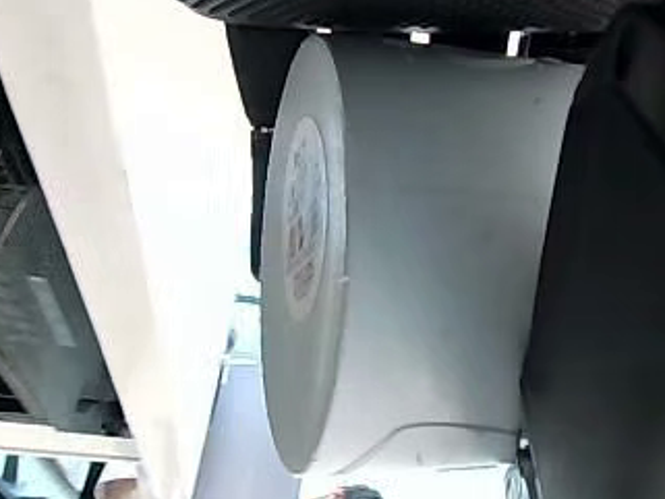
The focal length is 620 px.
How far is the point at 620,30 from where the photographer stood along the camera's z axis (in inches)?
1.96

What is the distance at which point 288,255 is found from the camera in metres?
0.098

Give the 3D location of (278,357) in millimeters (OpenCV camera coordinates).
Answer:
(-8, 18, 104)

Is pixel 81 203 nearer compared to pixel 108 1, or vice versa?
pixel 108 1

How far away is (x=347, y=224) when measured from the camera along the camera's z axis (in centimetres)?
7.0

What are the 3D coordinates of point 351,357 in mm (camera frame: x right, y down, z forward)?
(2, 12, 72)

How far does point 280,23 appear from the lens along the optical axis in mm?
97

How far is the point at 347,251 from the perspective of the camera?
0.229ft

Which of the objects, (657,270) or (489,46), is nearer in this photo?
(657,270)

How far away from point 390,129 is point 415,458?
40mm

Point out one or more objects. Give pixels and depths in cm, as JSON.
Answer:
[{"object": "cup", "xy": [400, 286], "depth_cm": 7.1}]

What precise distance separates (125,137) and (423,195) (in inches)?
9.39

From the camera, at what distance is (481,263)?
0.234ft

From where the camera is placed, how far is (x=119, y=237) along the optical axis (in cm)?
34.3

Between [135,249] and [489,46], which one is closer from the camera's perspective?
[489,46]

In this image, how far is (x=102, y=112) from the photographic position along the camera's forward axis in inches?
10.55

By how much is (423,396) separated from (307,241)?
0.088 ft

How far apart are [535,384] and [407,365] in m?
0.015
